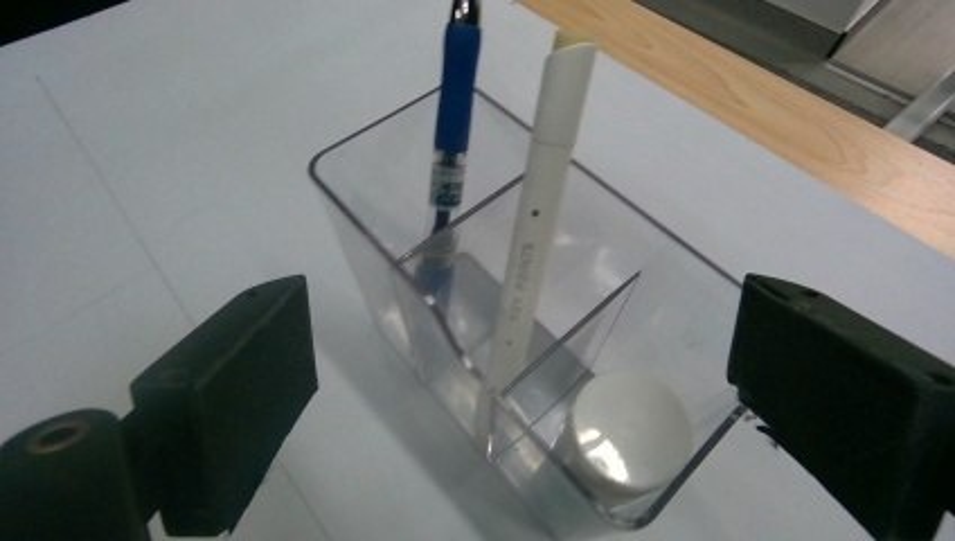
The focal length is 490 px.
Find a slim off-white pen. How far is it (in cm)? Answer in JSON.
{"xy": [566, 82], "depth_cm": 12.5}
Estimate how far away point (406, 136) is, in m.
0.162
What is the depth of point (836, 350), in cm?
7.2
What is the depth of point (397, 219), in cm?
18.3
